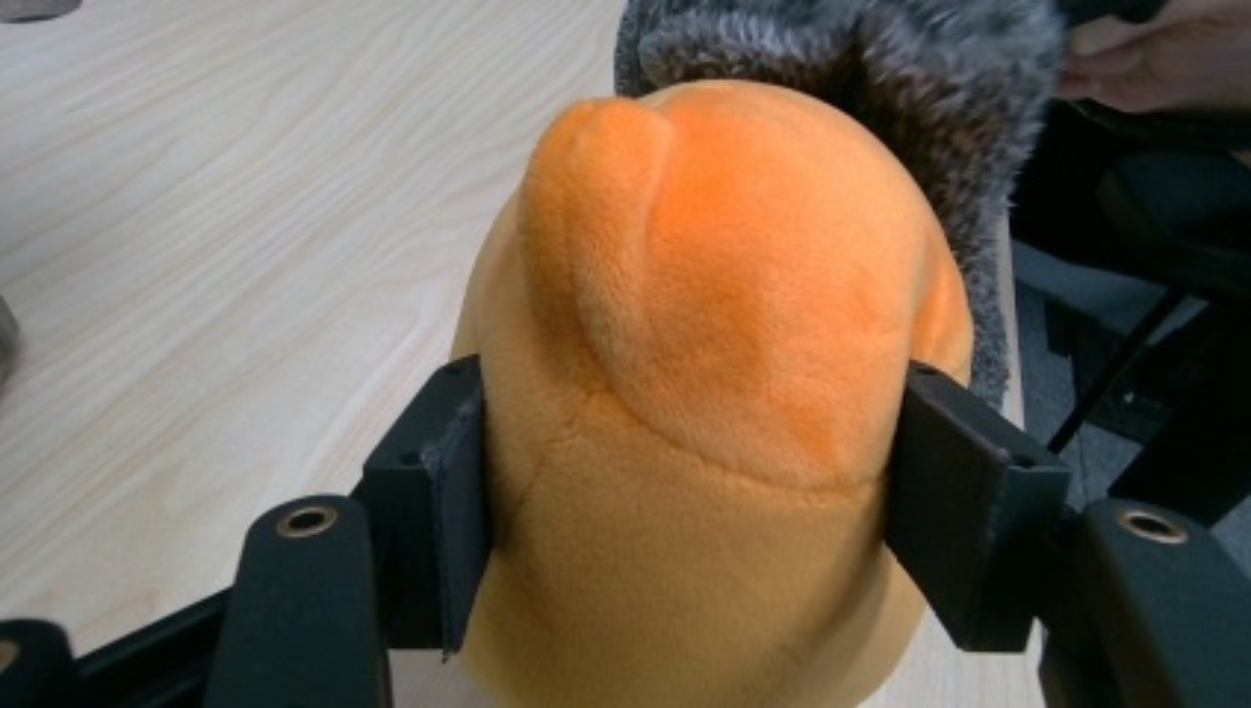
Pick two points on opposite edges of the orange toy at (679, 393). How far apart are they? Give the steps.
True size ≈ 5.4 cm
Edges: (485, 393), (901, 393)
Apparent size = 901 − 485 = 416 px
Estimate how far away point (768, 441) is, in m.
0.07
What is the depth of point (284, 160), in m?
0.28
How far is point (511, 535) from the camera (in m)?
0.08
